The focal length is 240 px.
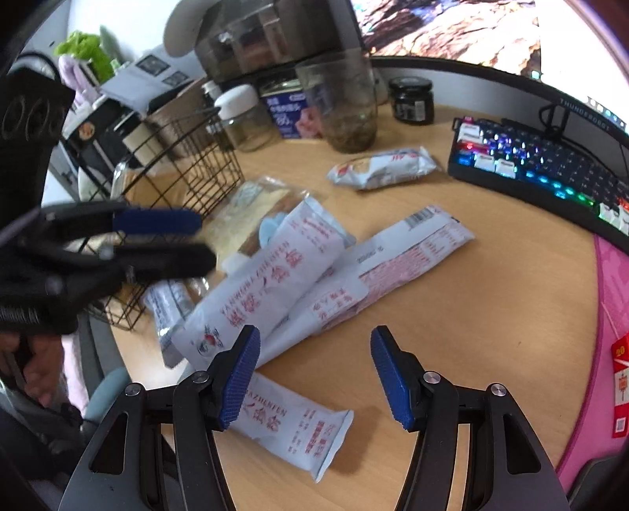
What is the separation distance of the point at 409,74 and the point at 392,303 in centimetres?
40.8

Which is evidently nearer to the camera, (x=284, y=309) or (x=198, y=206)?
(x=284, y=309)

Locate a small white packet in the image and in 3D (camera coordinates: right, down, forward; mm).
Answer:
(291, 429), at (-13, 99, 121)

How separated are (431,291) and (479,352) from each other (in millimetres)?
58

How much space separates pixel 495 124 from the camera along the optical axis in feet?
0.643

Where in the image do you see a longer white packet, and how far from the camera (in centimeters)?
(391, 255), 17.5 centimeters

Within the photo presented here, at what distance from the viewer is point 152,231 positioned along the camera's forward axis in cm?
12.7

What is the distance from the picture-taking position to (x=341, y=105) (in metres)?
0.224

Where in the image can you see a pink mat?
(613, 315)

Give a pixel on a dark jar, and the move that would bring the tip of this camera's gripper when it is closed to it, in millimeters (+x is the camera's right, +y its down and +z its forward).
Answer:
[411, 100], offset (132, -260, 127)

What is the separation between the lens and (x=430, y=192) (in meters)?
0.211

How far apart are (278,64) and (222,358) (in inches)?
16.26

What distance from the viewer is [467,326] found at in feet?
0.452

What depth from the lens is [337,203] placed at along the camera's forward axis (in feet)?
0.774

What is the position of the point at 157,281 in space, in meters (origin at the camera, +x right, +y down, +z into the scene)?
(-0.064, 0.007, 0.083)

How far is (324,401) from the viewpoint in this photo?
0.141 meters

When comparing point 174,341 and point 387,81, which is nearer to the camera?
point 174,341

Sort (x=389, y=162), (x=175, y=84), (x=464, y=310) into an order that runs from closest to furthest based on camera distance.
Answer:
(x=464, y=310)
(x=389, y=162)
(x=175, y=84)

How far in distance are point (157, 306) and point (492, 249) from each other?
0.300 metres

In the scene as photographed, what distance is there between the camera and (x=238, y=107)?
0.298m

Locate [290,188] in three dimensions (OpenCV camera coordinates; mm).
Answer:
(-28, -89, 273)
